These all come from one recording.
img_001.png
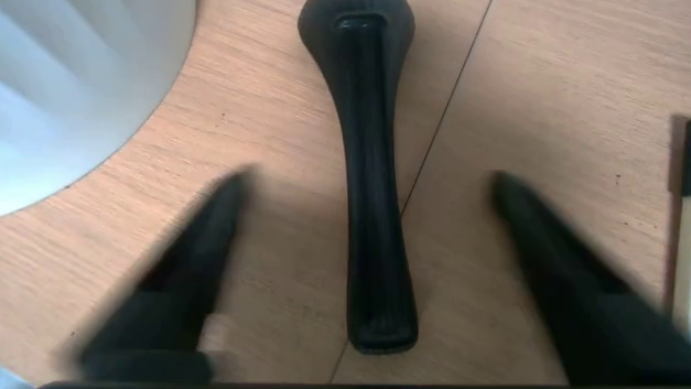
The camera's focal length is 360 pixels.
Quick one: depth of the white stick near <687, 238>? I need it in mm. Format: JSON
{"estimate_mm": 146}
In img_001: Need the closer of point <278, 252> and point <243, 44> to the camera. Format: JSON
{"estimate": "point <278, 252>"}
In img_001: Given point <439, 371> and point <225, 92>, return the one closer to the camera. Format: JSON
{"estimate": "point <439, 371>"}
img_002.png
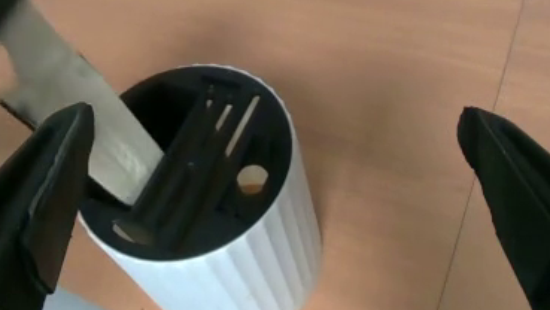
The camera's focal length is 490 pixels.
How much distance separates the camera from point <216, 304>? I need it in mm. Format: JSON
{"estimate_mm": 345}
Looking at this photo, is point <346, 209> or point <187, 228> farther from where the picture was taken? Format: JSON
{"estimate": "point <346, 209>"}
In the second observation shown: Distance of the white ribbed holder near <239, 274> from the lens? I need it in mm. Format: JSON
{"estimate_mm": 317}
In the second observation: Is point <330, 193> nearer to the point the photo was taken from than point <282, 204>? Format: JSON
{"estimate": false}
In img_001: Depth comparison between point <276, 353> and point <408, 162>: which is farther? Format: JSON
{"estimate": "point <408, 162>"}
